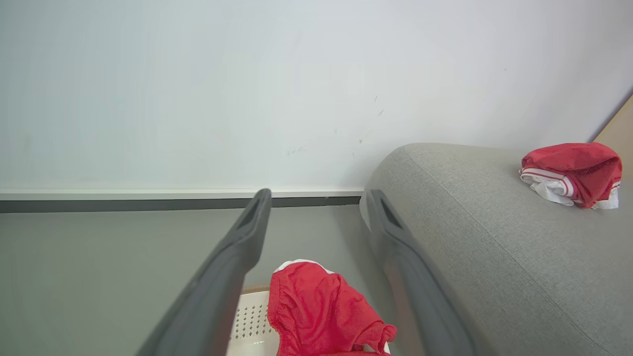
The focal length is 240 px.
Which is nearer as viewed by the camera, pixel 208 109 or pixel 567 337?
pixel 567 337

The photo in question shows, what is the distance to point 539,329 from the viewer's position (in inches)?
12.12

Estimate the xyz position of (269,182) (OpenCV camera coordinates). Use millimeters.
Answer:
(-143, -20, 707)

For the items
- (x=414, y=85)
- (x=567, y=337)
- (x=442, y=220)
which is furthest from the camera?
(x=414, y=85)

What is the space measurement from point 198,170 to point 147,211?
0.612 ft

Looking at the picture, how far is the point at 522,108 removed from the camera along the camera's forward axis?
82.2 centimetres

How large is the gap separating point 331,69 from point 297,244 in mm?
465

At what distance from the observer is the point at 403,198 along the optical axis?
53.4cm

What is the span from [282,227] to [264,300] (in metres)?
0.299

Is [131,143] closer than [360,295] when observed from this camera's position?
No

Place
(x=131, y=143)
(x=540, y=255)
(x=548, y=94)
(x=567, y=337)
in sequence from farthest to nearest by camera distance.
(x=548, y=94), (x=131, y=143), (x=540, y=255), (x=567, y=337)

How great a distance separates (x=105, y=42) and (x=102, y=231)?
0.424m

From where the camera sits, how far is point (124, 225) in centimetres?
58.5

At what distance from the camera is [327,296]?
431mm

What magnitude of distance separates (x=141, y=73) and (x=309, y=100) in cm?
35.7

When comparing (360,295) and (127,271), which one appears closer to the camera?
(360,295)

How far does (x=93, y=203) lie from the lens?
578mm

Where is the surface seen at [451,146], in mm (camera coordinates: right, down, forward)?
(342, -109, 608)

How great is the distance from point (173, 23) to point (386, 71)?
0.478 m

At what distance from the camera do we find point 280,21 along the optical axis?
47.2 centimetres

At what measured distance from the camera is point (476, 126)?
32.12 inches

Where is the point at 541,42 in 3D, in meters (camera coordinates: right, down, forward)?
(0.668, -0.440, 0.672)

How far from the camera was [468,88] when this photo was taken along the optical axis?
0.706 meters
